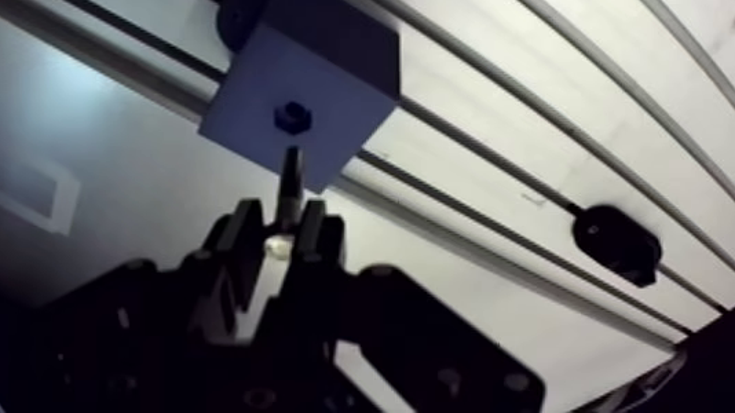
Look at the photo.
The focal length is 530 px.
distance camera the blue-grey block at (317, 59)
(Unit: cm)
About 23.0cm.
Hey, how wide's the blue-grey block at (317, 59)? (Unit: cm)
About 7.4cm.
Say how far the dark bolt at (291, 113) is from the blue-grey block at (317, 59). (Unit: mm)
About 39mm.
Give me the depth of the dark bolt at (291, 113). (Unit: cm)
About 25.9cm.
